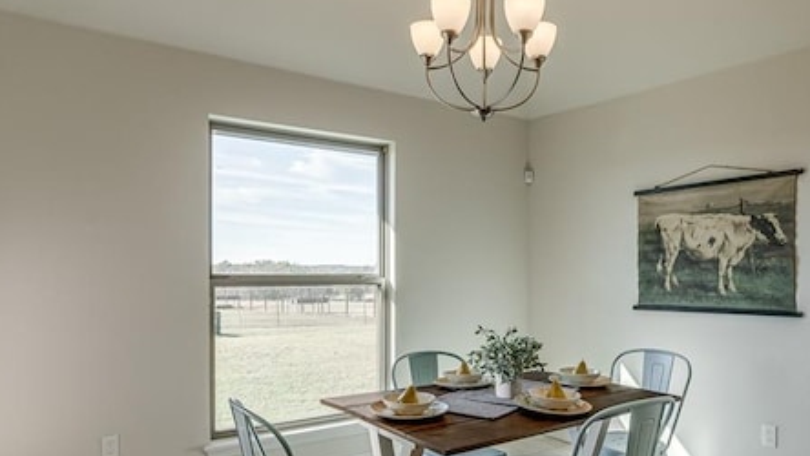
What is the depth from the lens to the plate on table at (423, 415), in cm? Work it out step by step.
Edge pixels: (373, 413), (447, 411)
Real size across the view ≈ 28.4 cm
Apparent size = √((447 − 373)² + (413 − 411)²) = 74 px
Focal length ≈ 600 px
Depth = focal length × real size ÷ apparent size = 600 × 28.4 ÷ 74 = 230.3 cm
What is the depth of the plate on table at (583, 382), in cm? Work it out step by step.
Edge pixels: (551, 380), (609, 380)
Real size across the view ≈ 27.6 cm
Apparent size = 609 − 551 = 58 px
Depth = focal length × real size ÷ apparent size = 600 × 27.6 ÷ 58 = 285.5 cm
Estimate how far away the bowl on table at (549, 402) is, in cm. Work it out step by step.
Edge pixels: (527, 395), (582, 402)
Real size across the view ≈ 21.6 cm
Apparent size = √((582 − 527)² + (402 − 395)²) = 55 px
Depth = focal length × real size ÷ apparent size = 600 × 21.6 ÷ 55 = 235.6 cm
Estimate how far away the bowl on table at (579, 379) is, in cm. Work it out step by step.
Edge pixels: (554, 374), (605, 381)
Real size across the view ≈ 24.5 cm
Apparent size = √((605 − 554)² + (381 − 374)²) = 51 px
Depth = focal length × real size ÷ apparent size = 600 × 24.5 ÷ 51 = 288.2 cm
